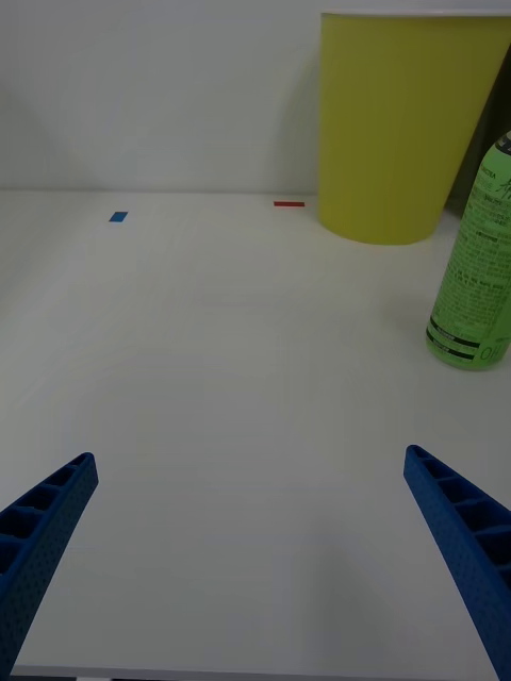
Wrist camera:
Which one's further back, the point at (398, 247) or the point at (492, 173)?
point at (398, 247)
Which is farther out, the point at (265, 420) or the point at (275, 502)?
point at (265, 420)
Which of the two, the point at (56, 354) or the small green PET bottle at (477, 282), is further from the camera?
point at (56, 354)
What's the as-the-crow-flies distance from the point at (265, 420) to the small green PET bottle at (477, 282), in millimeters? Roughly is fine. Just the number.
179
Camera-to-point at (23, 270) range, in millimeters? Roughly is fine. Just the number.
470
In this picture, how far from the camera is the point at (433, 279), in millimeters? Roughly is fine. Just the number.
453
